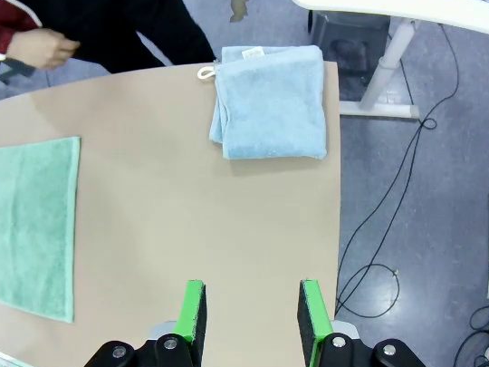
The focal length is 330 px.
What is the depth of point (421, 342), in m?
1.244
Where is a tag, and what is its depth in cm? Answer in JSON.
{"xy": [254, 52], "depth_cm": 48.3}
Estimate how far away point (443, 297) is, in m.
1.237
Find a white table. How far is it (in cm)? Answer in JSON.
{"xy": [422, 3], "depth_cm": 46.4}
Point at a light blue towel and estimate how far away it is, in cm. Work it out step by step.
Position in the image: (271, 103)
Endpoints: (215, 102), (322, 102)
Span in pixels = 322 − 215 = 107 px
Actual span ≈ 16.6 cm
Depth = focal length × actual span / span in pixels = 330 × 16.6 / 107 = 51.2 cm
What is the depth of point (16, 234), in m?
0.568
